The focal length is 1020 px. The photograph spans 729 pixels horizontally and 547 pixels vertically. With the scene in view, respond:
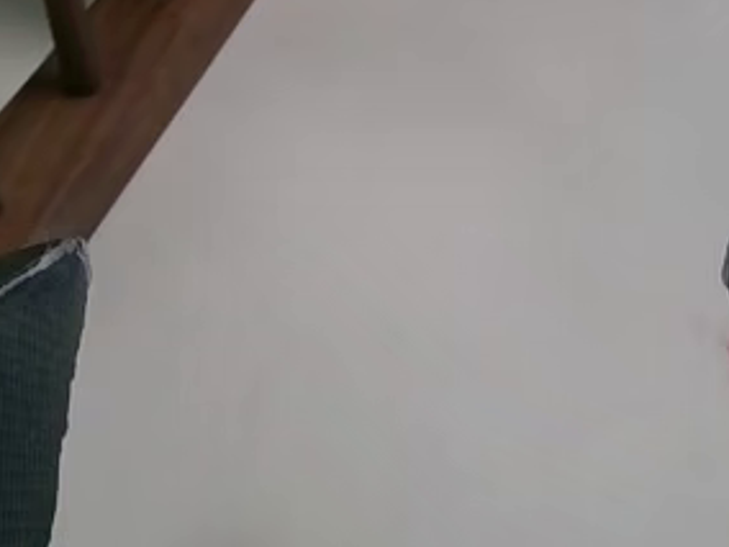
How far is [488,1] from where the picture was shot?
266 millimetres

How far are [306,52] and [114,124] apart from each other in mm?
63

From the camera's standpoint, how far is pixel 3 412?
80 mm

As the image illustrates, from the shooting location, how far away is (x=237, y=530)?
0.566 ft

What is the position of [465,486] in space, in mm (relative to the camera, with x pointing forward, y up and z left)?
(180, -37, -17)

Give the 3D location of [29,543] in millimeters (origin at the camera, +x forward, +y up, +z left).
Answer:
(85, -22, 28)

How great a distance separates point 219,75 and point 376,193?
54mm

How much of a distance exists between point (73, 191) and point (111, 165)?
1.5 cm

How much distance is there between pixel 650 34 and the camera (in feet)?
0.848

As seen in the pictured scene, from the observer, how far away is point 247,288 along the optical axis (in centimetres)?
20.8

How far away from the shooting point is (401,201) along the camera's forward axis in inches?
8.78

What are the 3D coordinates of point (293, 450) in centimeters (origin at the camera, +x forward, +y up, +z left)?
(18.3, -3.1, 1.3)

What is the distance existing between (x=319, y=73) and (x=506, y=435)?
106 millimetres

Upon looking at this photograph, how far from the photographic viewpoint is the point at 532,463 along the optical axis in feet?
0.602

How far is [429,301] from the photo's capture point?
0.674 feet

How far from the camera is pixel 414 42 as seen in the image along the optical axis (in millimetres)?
256

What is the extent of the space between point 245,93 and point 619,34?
0.097 metres
